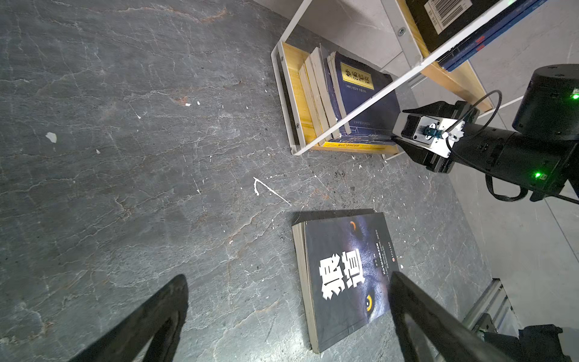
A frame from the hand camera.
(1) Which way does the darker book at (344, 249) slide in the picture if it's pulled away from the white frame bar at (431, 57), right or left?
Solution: Left
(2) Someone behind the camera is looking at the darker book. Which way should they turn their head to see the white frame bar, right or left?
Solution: Right
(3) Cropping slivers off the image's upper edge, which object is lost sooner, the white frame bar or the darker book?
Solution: The white frame bar
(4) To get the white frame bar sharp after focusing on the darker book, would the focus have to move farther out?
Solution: No
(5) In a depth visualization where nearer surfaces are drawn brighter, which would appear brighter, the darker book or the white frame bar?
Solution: The white frame bar
